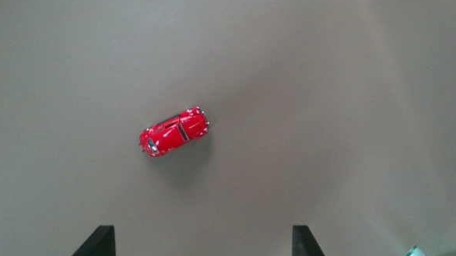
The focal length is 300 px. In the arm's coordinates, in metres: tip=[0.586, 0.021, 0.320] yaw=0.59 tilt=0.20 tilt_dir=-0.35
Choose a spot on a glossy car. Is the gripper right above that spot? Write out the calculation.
Glossy car: at (187, 126)
Where the gripper would land: (192, 108)
Error right in the picture ≈ -0.010 m
Error up in the picture ≈ -0.024 m
Picture right, in the arm's axes = (cos(yaw), sin(yaw)) = (cos(0.59), sin(0.59)) = (0.831, 0.556)
Picture up, in the arm's axes = (-sin(yaw), cos(yaw)) = (-0.556, 0.831)
Move = error right × picture right + error up × picture up = -0.010 × (0.831, 0.556) + (-0.024) × (-0.556, 0.831) = (0.005, -0.026) m
Goal = tip + move = (0.586, 0.021) + (0.005, -0.026) = (0.591, -0.005) m
Length of the move = √(0.005² + (-0.026)²) = 0.026 m
Lined up (within 0.02 m)? 0.026 ≥ 0.02, so no
